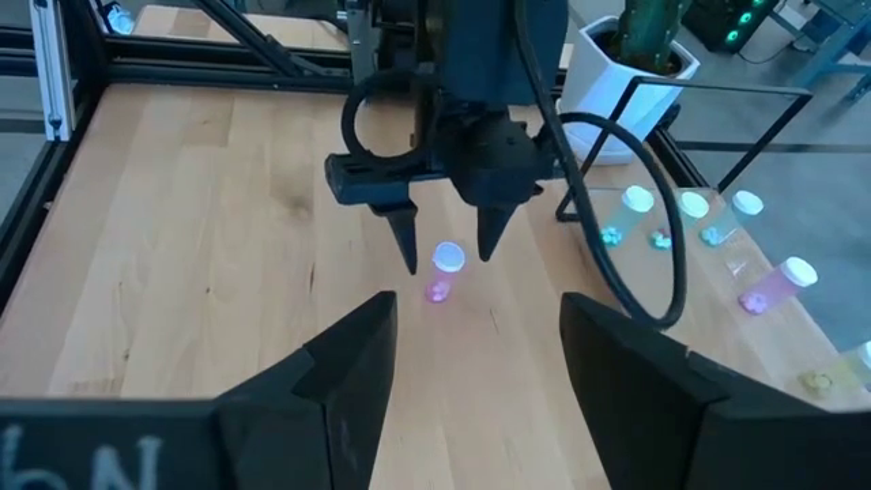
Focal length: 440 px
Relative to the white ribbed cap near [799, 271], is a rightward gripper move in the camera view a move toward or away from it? toward
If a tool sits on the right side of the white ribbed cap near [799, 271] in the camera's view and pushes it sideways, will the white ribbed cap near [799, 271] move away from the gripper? no
